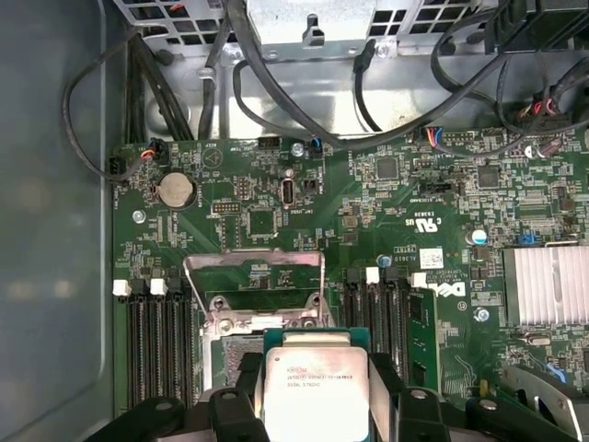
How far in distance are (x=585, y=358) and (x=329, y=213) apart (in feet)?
0.539

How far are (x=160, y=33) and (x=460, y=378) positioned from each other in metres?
0.262

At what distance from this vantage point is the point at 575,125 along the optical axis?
18.4cm

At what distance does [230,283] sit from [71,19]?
0.530 feet

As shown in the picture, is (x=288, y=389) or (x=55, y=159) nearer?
(x=288, y=389)

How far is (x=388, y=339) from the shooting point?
202mm

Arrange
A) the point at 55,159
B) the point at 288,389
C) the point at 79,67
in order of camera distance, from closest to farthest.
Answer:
1. the point at 288,389
2. the point at 55,159
3. the point at 79,67

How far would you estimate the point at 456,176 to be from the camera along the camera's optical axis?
0.685 feet

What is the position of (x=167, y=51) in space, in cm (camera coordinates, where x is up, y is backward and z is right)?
(11.1, -23.0, -8.0)

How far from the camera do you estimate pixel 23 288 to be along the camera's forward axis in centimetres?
14.8

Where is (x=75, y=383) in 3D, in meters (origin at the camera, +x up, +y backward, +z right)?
(-0.078, -0.177, -0.107)

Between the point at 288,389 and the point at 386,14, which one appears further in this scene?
the point at 386,14

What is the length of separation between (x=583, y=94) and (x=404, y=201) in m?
0.124

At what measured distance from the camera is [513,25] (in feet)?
0.493

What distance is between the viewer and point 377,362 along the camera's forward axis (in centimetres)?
14.1

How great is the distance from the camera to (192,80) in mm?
237

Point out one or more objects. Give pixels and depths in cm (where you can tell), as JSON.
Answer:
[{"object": "silver heatsink", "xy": [548, 285], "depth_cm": 19.3}, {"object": "cpu cover", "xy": [253, 260]}]

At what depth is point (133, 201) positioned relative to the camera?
215 millimetres
